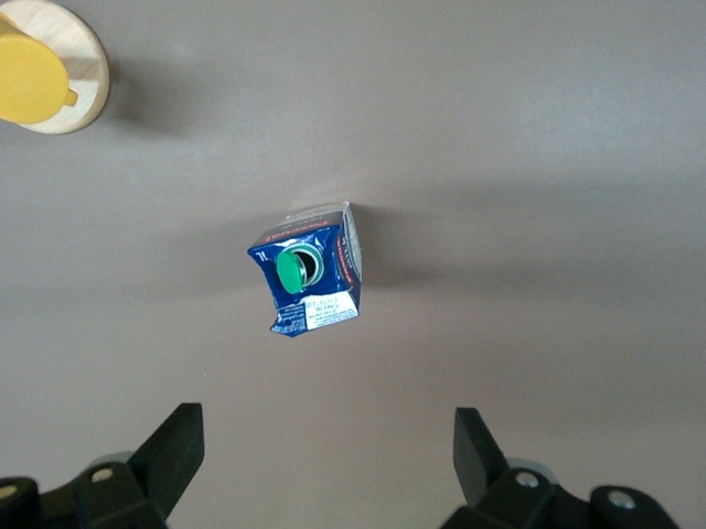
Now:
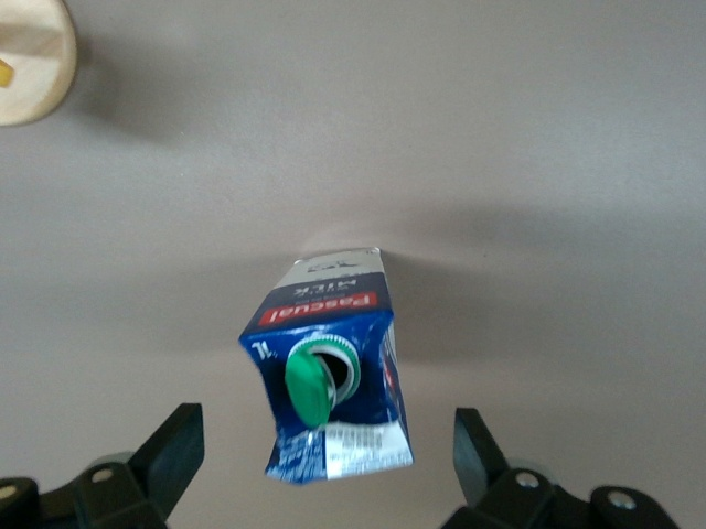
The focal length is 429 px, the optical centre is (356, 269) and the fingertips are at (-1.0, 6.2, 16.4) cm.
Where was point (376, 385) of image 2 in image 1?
[332, 270]
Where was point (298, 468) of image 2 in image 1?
[290, 326]
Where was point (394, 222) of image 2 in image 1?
[358, 181]
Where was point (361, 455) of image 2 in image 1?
[326, 313]
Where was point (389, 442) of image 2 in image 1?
[343, 304]
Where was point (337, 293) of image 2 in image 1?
[308, 223]
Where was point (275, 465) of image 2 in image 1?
[276, 324]
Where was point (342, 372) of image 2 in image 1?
[312, 264]
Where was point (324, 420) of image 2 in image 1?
[301, 289]
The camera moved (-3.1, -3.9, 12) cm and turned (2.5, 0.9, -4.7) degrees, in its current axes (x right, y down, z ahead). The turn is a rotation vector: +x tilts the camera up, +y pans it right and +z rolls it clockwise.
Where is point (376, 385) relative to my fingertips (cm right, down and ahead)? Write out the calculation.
In image 1: (332, 270)
Lens distortion: small
With the camera's turn undone = (332, 270) rotated by (-2.5, -0.9, 4.7) degrees = (324, 286)
Shift in y = 286 - 385 = -99 px
Pixels from centre = 286 - 269 = 17 px
Depth = (focal length * move down - pixels from centre * move ahead) / shift = (429 * (-3.9) - 17 * 12) / (-99) = (-1673.1 - 204) / (-99) = -1877.1 / (-99) = 19.0 cm
Right of the camera = (x - centre x) * depth / focal length = (376 - 356) * 19.0 / 429 = 0.9 cm
Down from the camera = (y - centre y) * depth / focal length = (385 - 269) * 19.0 / 429 = 5.1 cm
Offset = (right, down, depth) - fingertips = (0.9, 5.1, 19.0) - (-1.0, 6.2, 16.4) = (1.9, -1.1, 2.6) cm
If I closed now, would that point be between the fingertips? no
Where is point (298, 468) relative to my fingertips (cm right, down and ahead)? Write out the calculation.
In image 1: (290, 326)
Lens distortion: small
With the camera's turn undone = (290, 326) rotated by (-2.5, -0.9, 4.7) degrees = (277, 339)
Shift in y = 339 - 468 = -129 px
Pixels from centre = 339 - 269 = 70 px
Depth = (focal length * move down - pixels from centre * move ahead) / shift = (429 * (-3.9) - 70 * 12) / (-129) = (-1673.1 - 840) / (-129) = -2513.1 / (-129) = 19.5 cm
Right of the camera: about -2.7 cm
Down from the camera: about 9.2 cm
Offset = (right, down, depth) - fingertips = (-2.7, 9.2, 19.5) - (-1.0, 6.2, 16.4) = (-1.7, 3.0, 3.1) cm
If I closed now, would that point be between the fingertips? no
